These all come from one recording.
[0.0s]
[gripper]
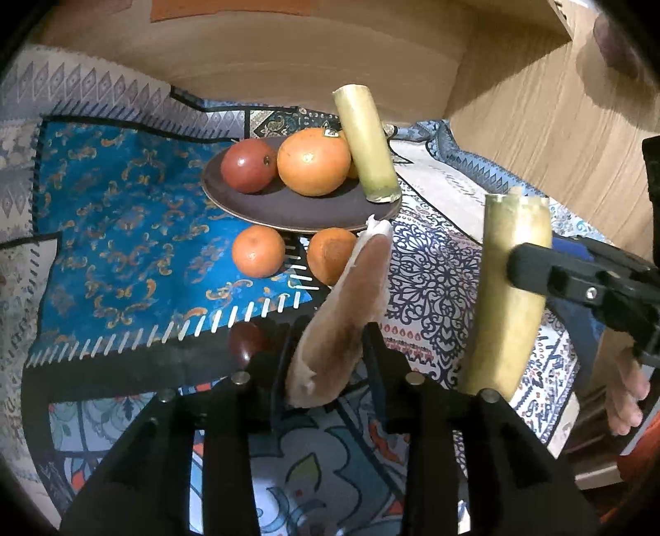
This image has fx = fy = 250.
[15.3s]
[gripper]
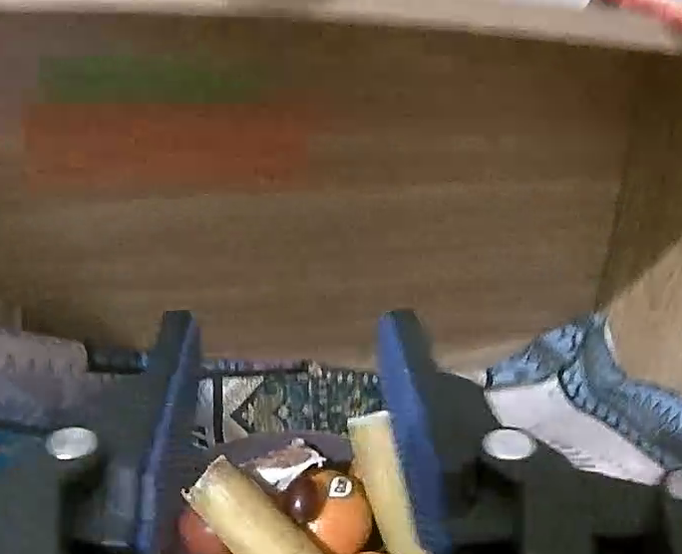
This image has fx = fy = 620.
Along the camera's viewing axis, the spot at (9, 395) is 0.319 metres out.
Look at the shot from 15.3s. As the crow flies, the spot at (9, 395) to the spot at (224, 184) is 0.211 metres.
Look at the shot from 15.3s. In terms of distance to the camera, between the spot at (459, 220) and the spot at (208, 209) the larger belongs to the spot at (459, 220).
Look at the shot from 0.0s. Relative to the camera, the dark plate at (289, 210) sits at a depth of 0.209 metres.
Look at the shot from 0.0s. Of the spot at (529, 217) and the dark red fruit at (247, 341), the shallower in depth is the spot at (529, 217).
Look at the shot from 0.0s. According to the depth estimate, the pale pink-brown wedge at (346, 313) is 0.112 metres from the camera.
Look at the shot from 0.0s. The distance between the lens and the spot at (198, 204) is 0.202 metres.
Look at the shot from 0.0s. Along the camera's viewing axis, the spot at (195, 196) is 0.206 metres out.
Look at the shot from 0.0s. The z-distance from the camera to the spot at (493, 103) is 0.311 metres.
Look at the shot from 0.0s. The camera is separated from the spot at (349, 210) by 0.221 metres.
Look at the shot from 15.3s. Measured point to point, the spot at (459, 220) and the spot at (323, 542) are 0.290 metres apart.
